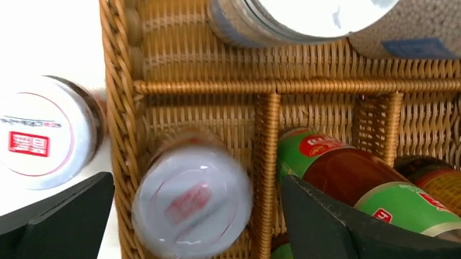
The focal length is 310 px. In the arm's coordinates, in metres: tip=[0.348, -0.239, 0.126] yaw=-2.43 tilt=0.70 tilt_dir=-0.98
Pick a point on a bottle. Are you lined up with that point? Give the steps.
Bottle: pixel (349, 174)
Where the gripper would land if lowered straight down: (195, 181)
Error right in the image ≈ 0.076 m
Error up in the image ≈ 0.003 m
Image right, in the arm's axes = (cos(yaw), sin(yaw)) = (cos(-2.43), sin(-2.43)) = (-0.757, -0.653)
Image up, in the arm's axes = (-sin(yaw), cos(yaw)) = (0.653, -0.757)
Move = error right × image right + error up × image up = 0.076 × (-0.757, -0.653) + 0.003 × (0.653, -0.757) = (-0.056, -0.052) m
Target = tip + move = (0.348, -0.239) + (-0.056, -0.052) = (0.292, -0.291) m
Distance to move = √((-0.056)² + (-0.052)²) = 0.076 m
Lined up (within 0.02 m)? 0.076 ≥ 0.02, so no
